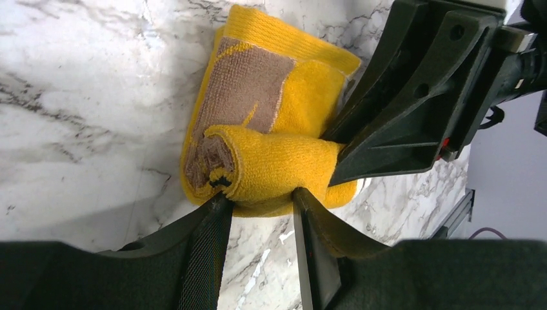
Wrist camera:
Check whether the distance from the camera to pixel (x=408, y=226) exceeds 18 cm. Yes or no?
yes
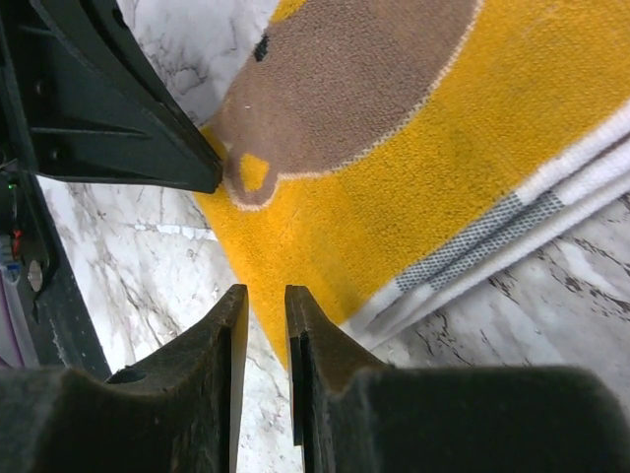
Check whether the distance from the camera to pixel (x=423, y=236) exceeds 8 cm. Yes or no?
yes
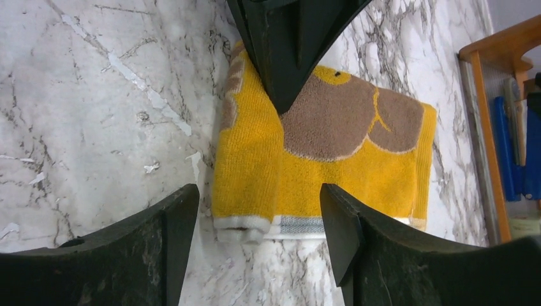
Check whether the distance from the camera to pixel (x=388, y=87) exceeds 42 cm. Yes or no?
no
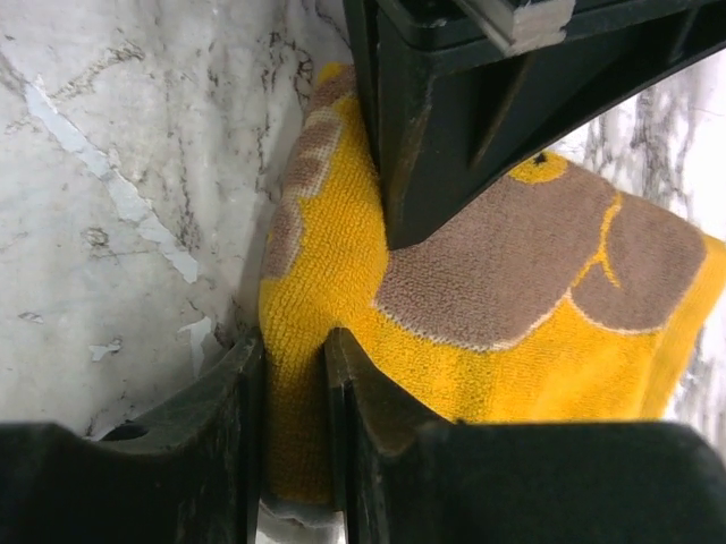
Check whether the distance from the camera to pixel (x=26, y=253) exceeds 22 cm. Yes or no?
no
